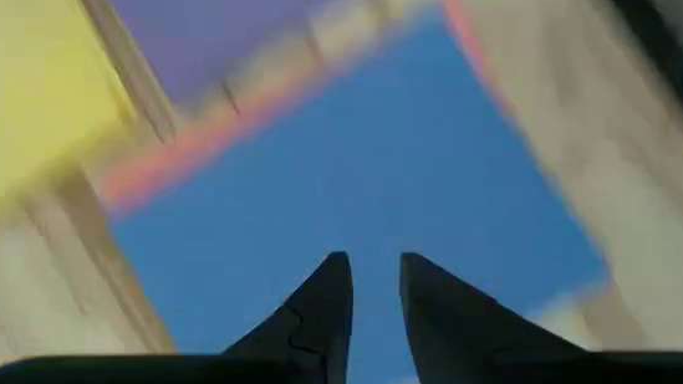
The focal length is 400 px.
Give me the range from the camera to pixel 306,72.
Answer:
It's about 12.5 inches away.
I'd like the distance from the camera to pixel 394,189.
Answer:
11.9 inches or so.
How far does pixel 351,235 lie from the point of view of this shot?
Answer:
Depth: 11.9 inches.
